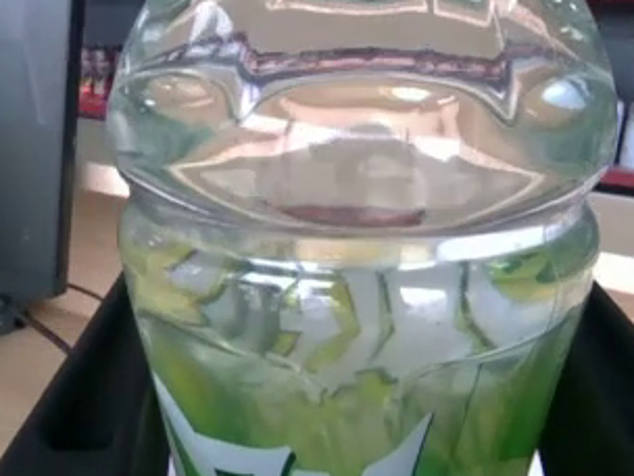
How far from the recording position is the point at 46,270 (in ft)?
1.298

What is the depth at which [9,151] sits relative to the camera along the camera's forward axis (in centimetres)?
39.0

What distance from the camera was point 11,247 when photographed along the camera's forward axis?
39.7cm

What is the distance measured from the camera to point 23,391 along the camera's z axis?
0.488m

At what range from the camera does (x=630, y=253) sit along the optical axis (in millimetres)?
344

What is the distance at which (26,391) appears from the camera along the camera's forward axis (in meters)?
0.488
